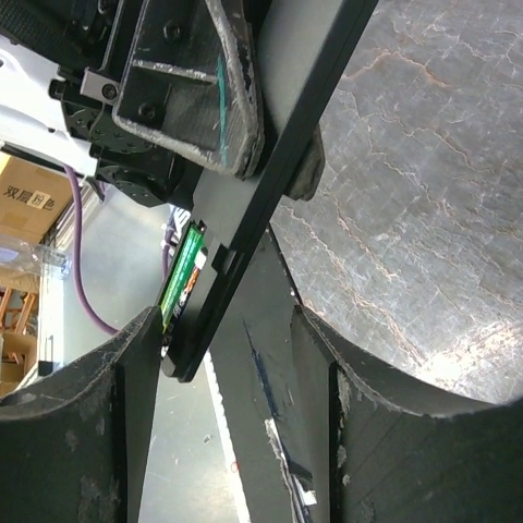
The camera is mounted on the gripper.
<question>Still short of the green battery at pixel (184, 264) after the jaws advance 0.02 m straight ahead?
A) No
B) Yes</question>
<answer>A) No</answer>
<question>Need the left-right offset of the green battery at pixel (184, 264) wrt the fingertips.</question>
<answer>Left: 14 mm</answer>
